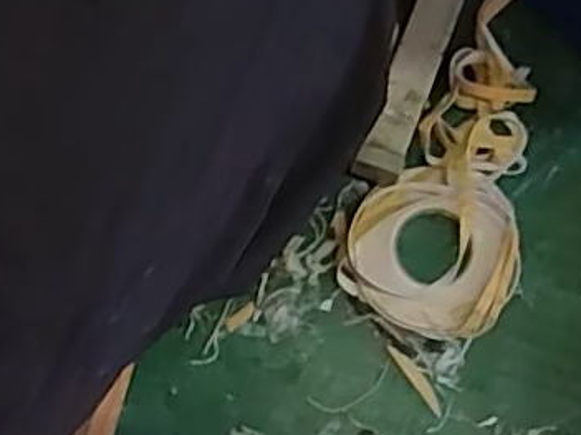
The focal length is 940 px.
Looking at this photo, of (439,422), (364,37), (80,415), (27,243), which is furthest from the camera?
(439,422)

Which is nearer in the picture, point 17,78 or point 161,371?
point 17,78

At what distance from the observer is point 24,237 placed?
0.371 m

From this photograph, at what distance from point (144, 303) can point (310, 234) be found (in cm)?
52.2

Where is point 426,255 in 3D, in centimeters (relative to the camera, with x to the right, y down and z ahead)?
(13.7, 3.8, 93.8)

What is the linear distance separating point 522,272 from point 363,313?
16.4 centimetres

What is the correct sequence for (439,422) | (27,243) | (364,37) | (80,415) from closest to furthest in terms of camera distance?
1. (27,243)
2. (80,415)
3. (364,37)
4. (439,422)

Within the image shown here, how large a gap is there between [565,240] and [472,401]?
0.617ft

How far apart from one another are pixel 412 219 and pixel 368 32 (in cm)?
46.5

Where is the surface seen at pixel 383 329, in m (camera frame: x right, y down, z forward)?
(0.092, 0.112, 0.926)

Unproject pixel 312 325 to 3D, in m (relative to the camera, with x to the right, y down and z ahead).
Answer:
(0.022, 0.108, 0.936)

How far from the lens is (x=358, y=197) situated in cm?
96.0

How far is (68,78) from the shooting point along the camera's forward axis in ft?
1.256

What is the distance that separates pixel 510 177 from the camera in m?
0.952

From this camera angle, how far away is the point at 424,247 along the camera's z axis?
3.085 ft

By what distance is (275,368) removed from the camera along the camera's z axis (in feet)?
3.048

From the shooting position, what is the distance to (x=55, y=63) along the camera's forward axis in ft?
1.255

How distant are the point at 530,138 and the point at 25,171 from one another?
0.690m

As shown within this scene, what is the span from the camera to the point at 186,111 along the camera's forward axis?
398mm

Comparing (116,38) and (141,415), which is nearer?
(116,38)

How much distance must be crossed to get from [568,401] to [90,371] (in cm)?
63.6

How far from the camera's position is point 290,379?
926mm

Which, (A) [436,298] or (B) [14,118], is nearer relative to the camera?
(B) [14,118]
